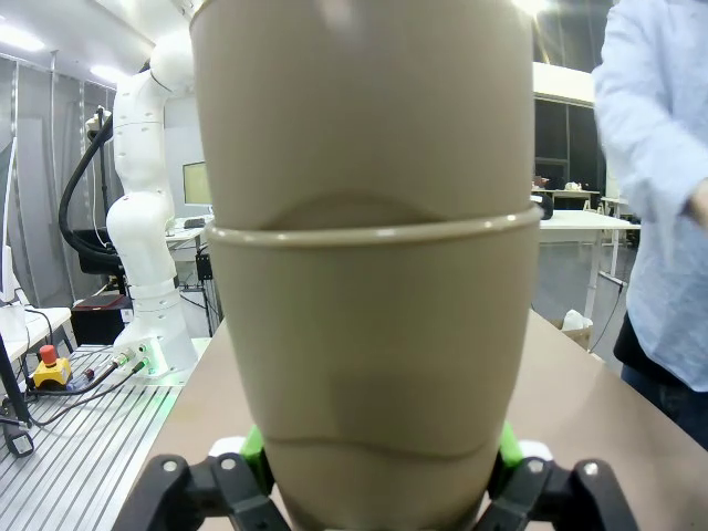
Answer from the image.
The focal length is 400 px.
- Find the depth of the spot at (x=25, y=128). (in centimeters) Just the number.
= 269.0
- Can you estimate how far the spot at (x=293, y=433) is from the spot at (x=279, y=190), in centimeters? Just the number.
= 5.5
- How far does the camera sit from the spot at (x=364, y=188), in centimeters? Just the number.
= 6.5
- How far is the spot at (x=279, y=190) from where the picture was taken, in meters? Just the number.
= 0.068
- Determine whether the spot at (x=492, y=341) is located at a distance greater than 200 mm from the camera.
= Nope
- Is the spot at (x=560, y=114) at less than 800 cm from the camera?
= Yep
